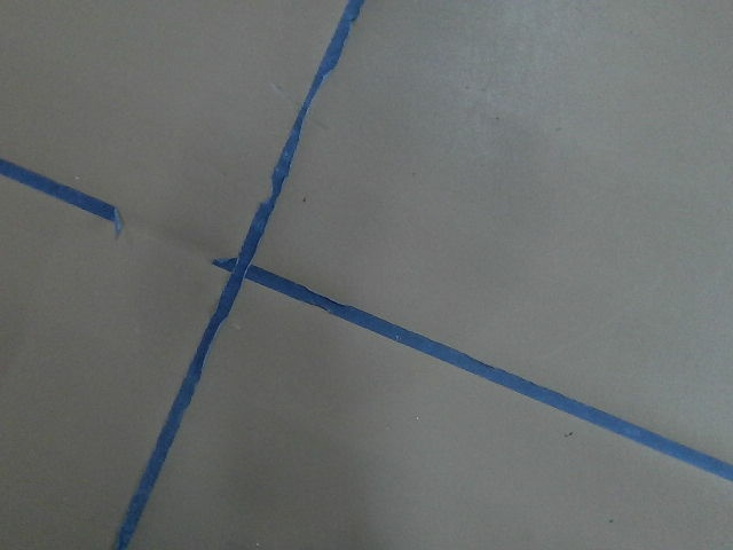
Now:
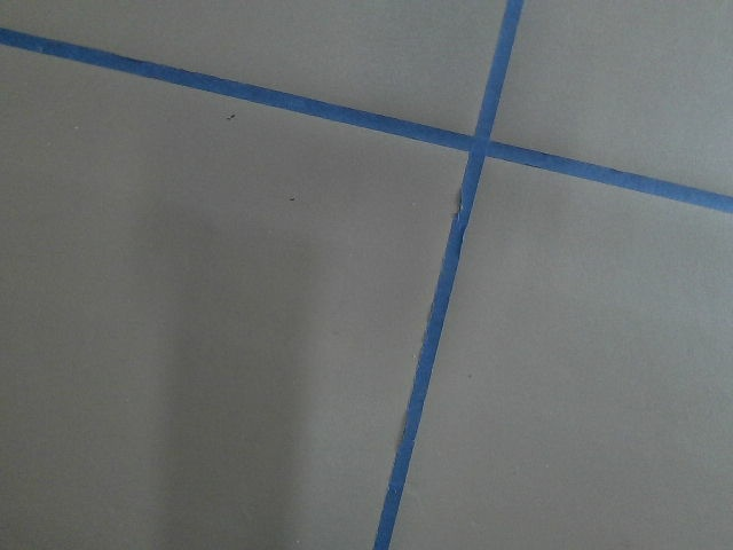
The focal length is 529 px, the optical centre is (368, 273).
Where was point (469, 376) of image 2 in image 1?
out of view
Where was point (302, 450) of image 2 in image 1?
out of view
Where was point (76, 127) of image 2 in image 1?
[415, 415]
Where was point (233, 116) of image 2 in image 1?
[568, 431]
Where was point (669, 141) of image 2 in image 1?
out of view
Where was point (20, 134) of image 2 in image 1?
[358, 412]
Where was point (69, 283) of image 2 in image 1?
out of view
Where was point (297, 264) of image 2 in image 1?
out of view
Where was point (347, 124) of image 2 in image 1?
[674, 456]
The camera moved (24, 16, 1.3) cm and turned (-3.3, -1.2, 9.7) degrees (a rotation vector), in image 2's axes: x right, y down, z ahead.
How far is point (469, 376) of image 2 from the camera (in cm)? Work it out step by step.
In image 1: out of view, so can't triangulate
Depth by eye ≈ 34.8 cm
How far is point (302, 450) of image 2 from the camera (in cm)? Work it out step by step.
In image 1: out of view, so can't triangulate
Depth by eye ≈ 35.1 cm
